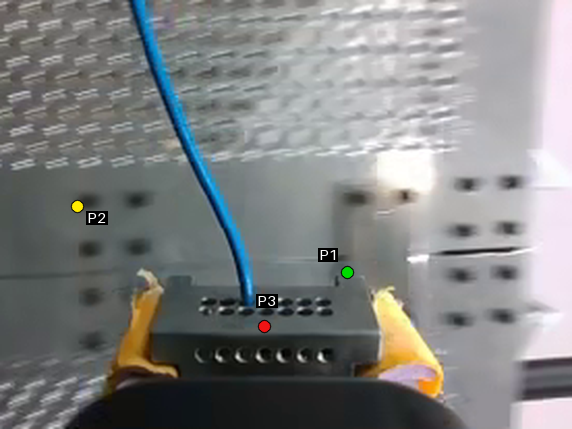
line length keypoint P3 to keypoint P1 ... 30.5 centimeters
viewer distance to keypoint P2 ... 38.3 centimeters
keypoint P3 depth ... 10.6 centimeters
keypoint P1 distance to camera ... 40.8 centimeters
